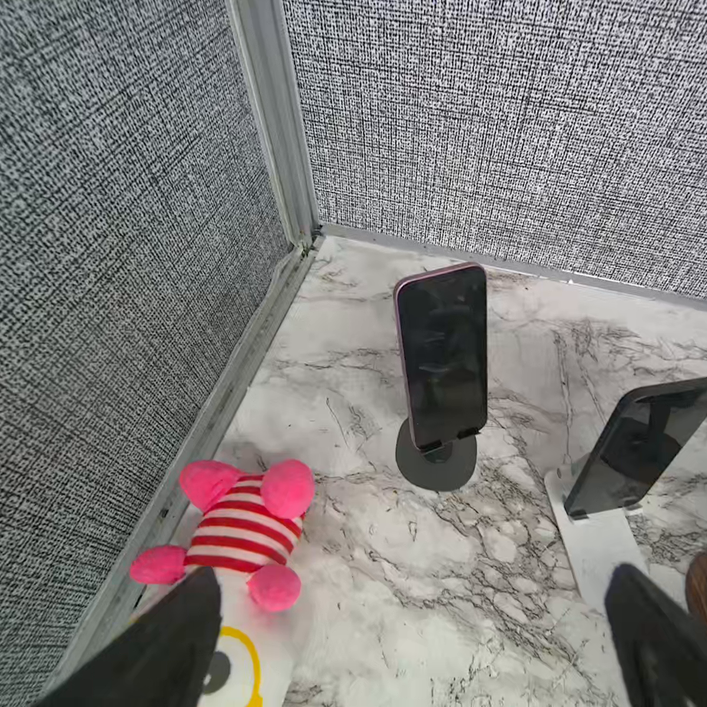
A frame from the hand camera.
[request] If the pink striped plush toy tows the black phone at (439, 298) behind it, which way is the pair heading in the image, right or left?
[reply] Left
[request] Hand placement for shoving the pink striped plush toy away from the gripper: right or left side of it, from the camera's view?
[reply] Right
